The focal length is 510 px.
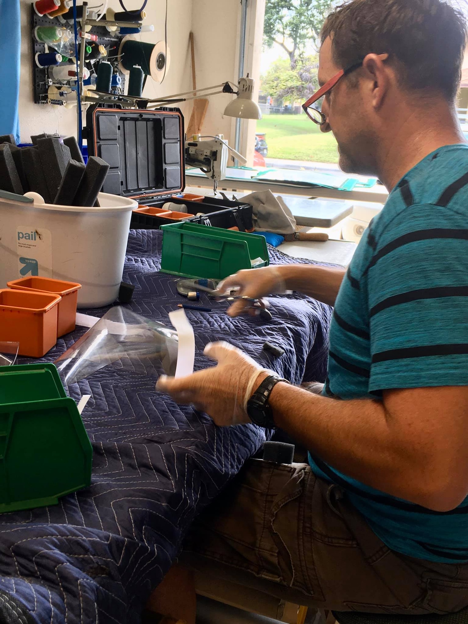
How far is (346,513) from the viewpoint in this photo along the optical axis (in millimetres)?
826

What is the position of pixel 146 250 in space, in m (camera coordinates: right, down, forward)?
(-0.27, -0.19, 1.59)

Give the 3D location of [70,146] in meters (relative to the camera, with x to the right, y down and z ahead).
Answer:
(-0.38, -0.38, 1.18)

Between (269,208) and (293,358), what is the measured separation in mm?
980

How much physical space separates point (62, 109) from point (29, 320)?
2142mm

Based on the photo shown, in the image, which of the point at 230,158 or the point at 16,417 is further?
the point at 230,158

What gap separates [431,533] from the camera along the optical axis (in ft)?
2.42

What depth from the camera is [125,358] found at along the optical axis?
2.93ft

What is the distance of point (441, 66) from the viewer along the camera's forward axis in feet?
2.34

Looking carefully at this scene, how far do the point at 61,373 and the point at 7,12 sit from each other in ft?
5.38

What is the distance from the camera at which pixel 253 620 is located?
3.10 ft

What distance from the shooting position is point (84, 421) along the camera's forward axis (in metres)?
0.72

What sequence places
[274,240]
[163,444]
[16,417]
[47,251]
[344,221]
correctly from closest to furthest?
[16,417] → [163,444] → [47,251] → [274,240] → [344,221]

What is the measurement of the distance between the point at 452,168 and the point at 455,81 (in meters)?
0.18

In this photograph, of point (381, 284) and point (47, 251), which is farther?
point (47, 251)

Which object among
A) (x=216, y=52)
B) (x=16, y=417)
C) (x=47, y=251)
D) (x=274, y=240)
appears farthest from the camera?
(x=216, y=52)

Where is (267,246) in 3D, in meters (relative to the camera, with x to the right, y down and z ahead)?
(0.10, -0.20, 1.57)

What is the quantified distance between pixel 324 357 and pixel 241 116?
131 centimetres

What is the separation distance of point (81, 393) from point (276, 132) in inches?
164

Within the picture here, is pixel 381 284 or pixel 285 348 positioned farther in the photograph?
pixel 285 348

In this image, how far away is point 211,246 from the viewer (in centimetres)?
131

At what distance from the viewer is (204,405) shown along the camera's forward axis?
2.54 ft

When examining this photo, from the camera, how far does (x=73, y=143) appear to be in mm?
1169
